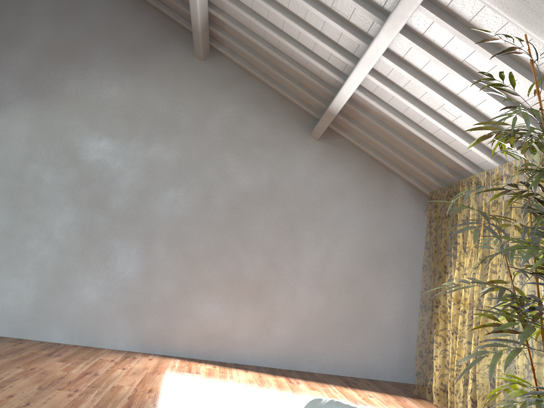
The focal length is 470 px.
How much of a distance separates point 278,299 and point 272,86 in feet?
9.64

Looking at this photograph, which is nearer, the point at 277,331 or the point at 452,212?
the point at 452,212

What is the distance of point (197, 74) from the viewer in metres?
6.72

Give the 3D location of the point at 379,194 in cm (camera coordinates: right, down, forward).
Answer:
(154, -14, 677)

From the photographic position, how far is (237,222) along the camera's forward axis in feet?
21.3

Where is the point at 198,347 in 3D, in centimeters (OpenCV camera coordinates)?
(-97, 189, 619)

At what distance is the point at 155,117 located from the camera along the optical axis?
6563 mm

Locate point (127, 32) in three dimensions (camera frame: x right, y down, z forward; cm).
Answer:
(-205, -243, 669)

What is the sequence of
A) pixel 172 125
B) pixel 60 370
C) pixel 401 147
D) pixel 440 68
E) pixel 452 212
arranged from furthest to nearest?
pixel 172 125 > pixel 401 147 > pixel 60 370 > pixel 440 68 > pixel 452 212

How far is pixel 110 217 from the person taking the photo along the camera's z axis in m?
6.30

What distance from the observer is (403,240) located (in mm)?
6708

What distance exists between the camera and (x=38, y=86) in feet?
21.1

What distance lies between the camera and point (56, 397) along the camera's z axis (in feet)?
12.3

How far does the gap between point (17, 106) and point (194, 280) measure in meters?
3.35

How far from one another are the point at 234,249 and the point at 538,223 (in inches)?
192

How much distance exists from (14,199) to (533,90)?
19.8ft

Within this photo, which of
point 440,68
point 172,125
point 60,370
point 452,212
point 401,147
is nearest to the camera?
point 452,212

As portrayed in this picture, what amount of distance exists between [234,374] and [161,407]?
1.74 m

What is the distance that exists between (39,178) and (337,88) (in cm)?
407

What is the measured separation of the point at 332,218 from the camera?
21.8 ft

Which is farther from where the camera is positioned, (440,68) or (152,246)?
(152,246)

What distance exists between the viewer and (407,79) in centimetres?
466

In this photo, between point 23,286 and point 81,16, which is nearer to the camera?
point 23,286
